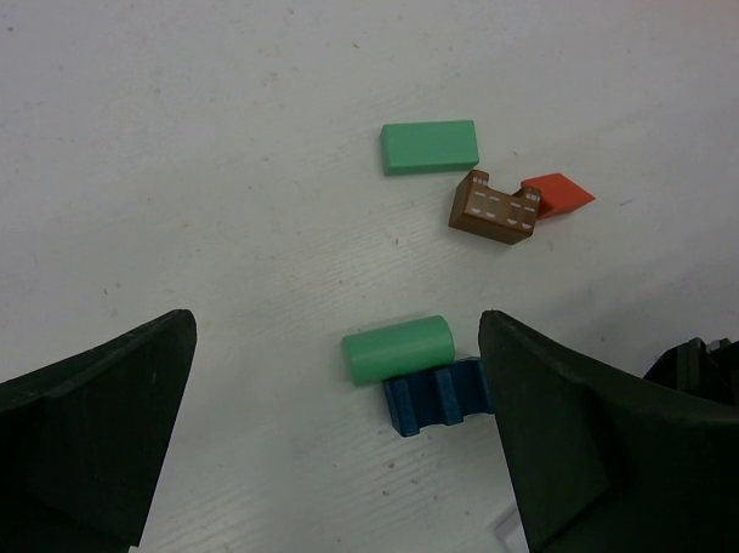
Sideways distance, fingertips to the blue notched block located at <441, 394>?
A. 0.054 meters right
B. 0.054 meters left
A.
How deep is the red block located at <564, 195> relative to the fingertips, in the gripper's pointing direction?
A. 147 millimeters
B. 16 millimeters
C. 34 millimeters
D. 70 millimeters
A.
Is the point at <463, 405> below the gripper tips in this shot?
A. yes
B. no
A.
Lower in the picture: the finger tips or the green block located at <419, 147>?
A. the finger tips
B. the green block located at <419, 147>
A.
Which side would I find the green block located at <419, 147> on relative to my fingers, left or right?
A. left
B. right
B.
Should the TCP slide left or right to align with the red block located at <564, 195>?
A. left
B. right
B.
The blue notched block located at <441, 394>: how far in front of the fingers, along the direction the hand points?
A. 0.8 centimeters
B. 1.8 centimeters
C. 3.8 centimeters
C.
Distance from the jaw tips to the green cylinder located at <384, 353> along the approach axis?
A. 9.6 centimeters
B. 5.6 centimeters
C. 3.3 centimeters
B.
